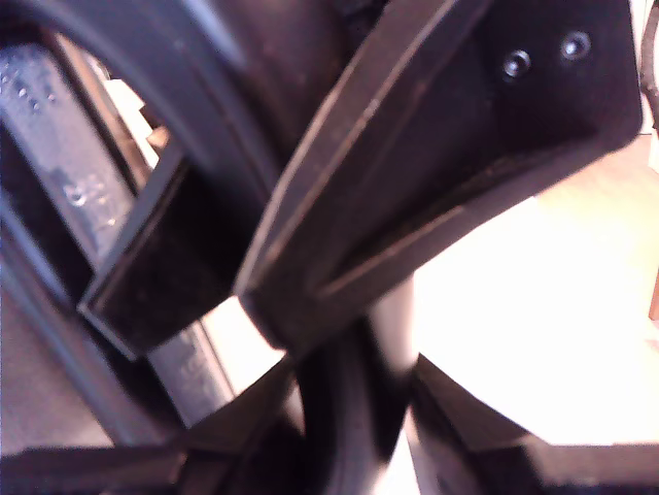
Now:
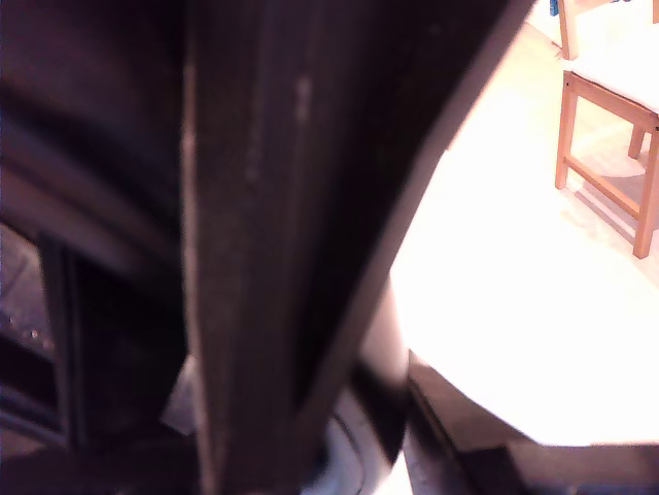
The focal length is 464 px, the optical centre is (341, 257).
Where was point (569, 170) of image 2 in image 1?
out of view
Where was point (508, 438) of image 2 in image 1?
on the gripper
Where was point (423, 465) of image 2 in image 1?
on the gripper
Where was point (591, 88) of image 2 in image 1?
out of view
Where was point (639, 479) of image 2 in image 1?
on the gripper
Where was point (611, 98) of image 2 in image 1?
out of view
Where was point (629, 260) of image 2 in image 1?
out of view
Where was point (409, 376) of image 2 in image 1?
on the gripper
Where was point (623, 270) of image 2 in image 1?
out of view
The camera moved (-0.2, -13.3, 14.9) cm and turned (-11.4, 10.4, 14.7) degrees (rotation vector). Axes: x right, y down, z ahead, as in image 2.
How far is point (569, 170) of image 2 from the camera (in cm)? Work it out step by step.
Same point in image 1: out of view, so can't triangulate
Estimated depth ≈ 186.1 cm
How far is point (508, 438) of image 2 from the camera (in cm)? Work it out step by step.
Same point in image 1: it moves with the camera, so can't triangulate
Estimated depth ≈ 7.9 cm
